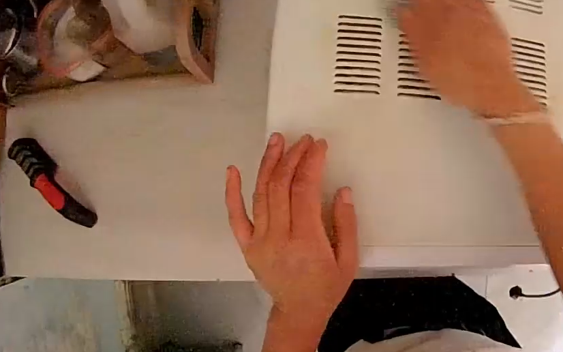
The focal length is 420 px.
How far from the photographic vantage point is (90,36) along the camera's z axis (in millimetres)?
598

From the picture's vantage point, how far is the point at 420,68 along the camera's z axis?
0.34 metres

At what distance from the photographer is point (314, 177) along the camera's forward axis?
317mm

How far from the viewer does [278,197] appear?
0.32 meters
